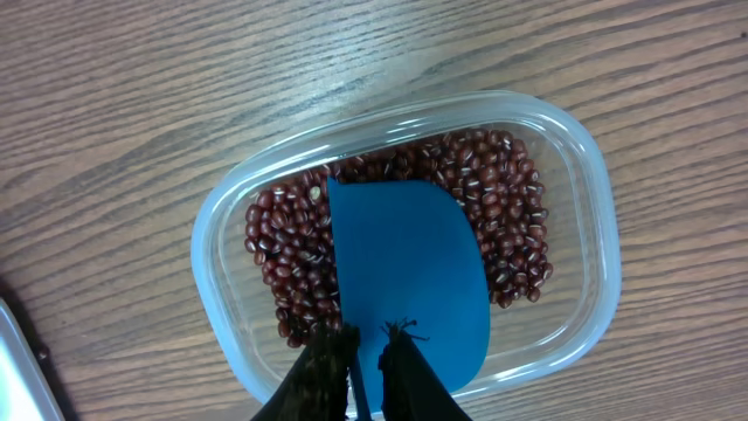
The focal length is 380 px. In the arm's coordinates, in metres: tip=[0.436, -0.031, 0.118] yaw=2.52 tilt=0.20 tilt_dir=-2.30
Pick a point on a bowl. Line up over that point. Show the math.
Bowl: pixel (533, 325)
Spot straight below the gripper: (367, 220)
Offset right in the picture ≈ 0.100 m
Offset up in the picture ≈ -0.065 m
Picture right, in the arm's axes = (cos(yaw), sin(yaw)) = (cos(2.52), sin(2.52)) = (-0.813, 0.582)
Picture up, in the arm's axes = (-sin(yaw), cos(yaw)) = (-0.582, -0.813)
Move = offset right * picture right + offset up * picture up = 0.100 * (-0.813, 0.582) + (-0.065) * (-0.582, -0.813) = (-0.043, 0.111) m
Goal = tip + move = (0.436, -0.031) + (-0.043, 0.111) = (0.393, 0.080) m
Distance to move = sqrt((-0.043)^2 + 0.111^2) = 0.119 m
Lined up before the move (within 0.02 m)? 0.119 >= 0.02, so no
